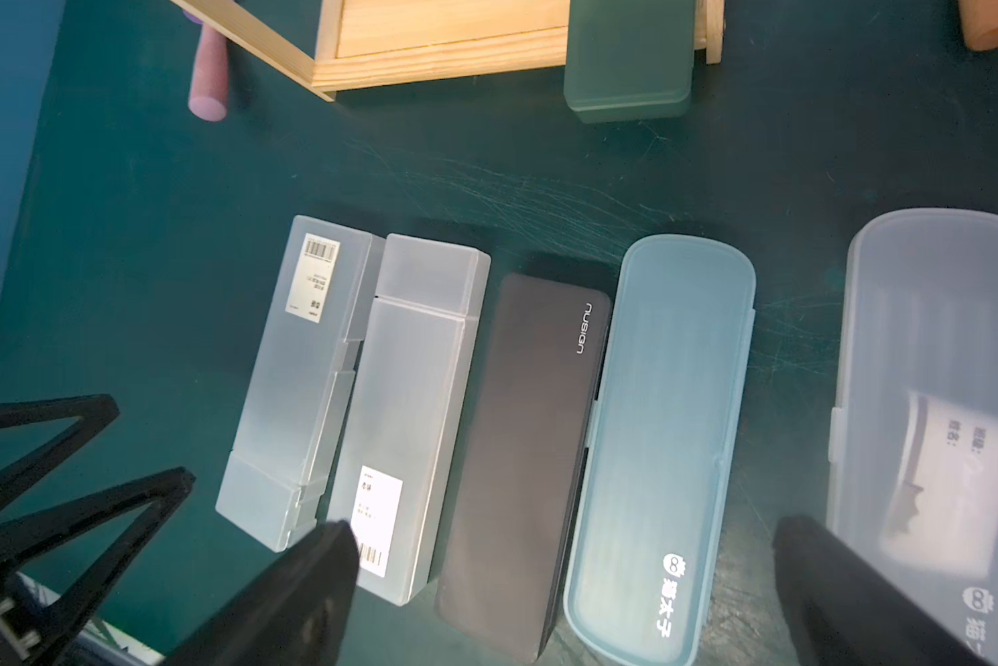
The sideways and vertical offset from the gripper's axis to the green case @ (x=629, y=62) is 3.9 cm right and 8.6 cm up.
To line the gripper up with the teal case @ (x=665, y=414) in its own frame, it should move 6.0 cm right and 7.7 cm down.
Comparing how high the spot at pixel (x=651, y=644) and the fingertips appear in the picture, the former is lower.
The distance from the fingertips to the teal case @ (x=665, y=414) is 16.6 cm.
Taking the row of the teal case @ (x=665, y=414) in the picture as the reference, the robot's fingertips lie below it.
